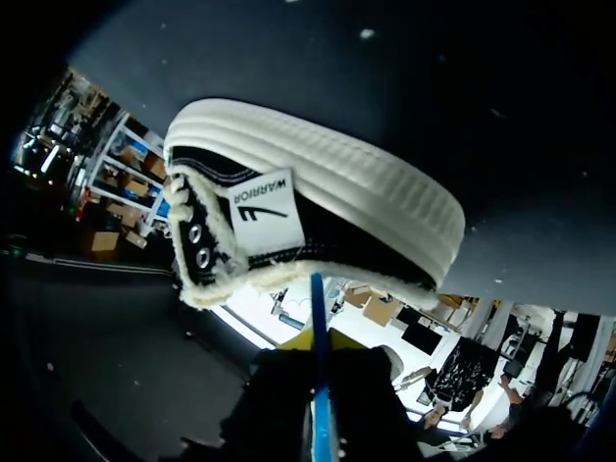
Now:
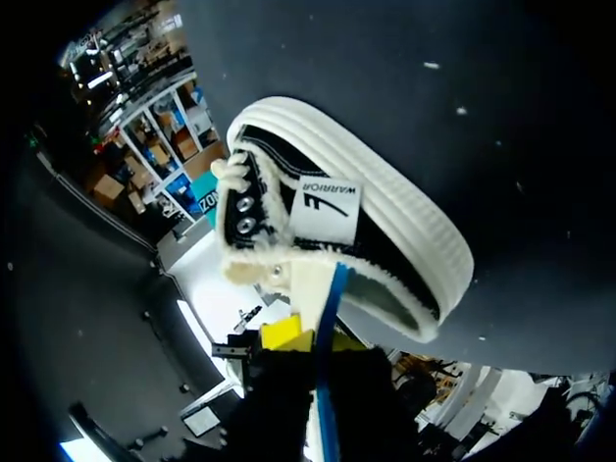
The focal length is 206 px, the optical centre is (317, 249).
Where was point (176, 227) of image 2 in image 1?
hidden
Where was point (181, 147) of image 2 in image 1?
[155, 171]
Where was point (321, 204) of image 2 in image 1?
[257, 213]
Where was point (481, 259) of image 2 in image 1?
[470, 205]
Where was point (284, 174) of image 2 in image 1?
[217, 185]
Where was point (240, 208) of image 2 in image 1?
[193, 239]
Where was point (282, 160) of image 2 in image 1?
[211, 171]
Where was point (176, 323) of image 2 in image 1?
[218, 330]
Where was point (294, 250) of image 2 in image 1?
[252, 273]
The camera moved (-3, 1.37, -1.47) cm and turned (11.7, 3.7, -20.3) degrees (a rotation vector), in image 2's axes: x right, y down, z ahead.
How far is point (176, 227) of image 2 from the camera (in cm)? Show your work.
Match in image 1: hidden, so can't triangulate
Depth ≈ 355.0 cm
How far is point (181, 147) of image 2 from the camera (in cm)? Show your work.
Match in image 1: (155, 171)
Lens distortion: too large to triangulate
Depth ≈ 205.4 cm
